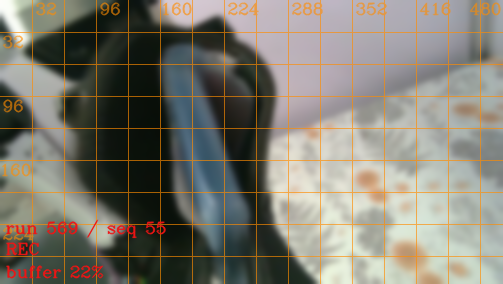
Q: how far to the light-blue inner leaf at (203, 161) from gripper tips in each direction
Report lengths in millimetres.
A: 8 left, 29 up, 5 back
